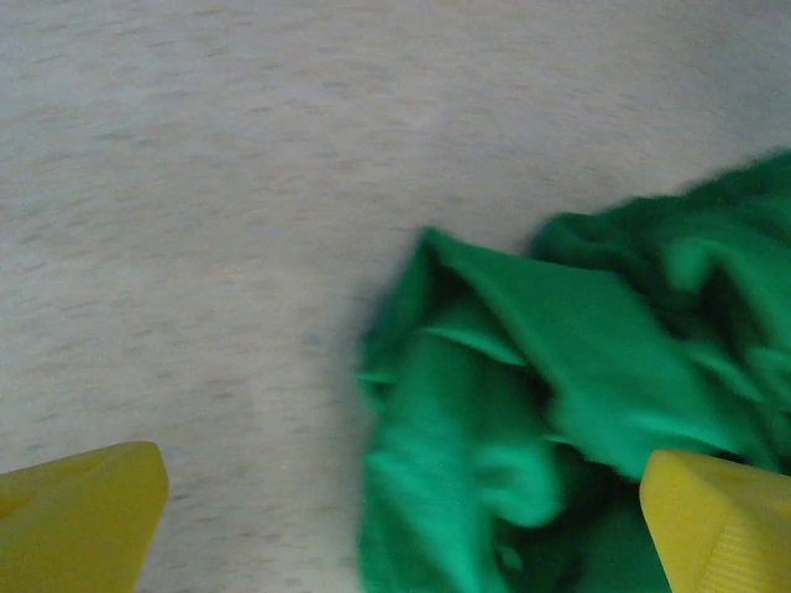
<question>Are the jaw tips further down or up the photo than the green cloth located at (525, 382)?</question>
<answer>down</answer>
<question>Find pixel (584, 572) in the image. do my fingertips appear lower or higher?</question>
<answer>higher</answer>
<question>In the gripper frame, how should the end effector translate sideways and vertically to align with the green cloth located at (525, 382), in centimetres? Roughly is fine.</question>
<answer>right: 4 cm, down: 3 cm</answer>
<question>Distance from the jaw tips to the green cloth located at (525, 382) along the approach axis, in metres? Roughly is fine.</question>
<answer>~0.06 m</answer>
